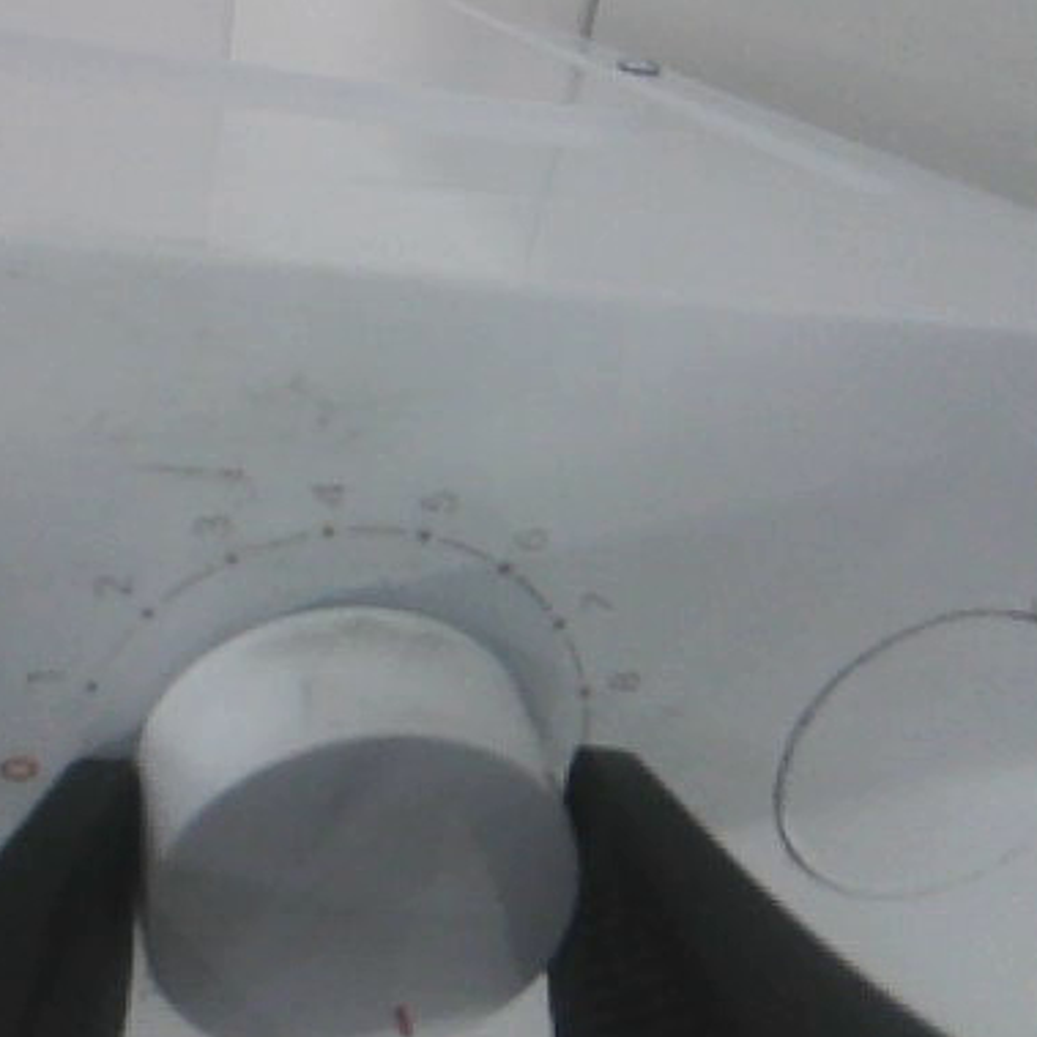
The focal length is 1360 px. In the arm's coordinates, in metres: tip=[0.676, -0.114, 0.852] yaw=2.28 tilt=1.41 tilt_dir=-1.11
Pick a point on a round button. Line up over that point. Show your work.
Round button: pixel (937, 753)
Spot straight below the gripper: (809, 836)
Gap right in the picture ≈ -0.002 m
Gap up in the picture ≈ 0.007 m
Picture right, in the arm's axes = (cos(yaw), sin(yaw)) = (cos(2.28), sin(2.28)) = (-0.651, 0.759)
Picture up, in the arm's axes = (-sin(yaw), cos(yaw)) = (-0.759, -0.651)
Move = gap right × picture right + gap up × picture up = -0.002 × (-0.651, 0.759) + 0.007 × (-0.759, -0.651) = (-0.004, -0.006) m
New position = tip + move = (0.676, -0.114) + (-0.004, -0.006) = (0.672, -0.120) m
Distance to move = √((-0.004)² + (-0.006)²) = 0.007 m
Lined up to begin with (within 0.02 m)? 0.007 < 0.02, so yes
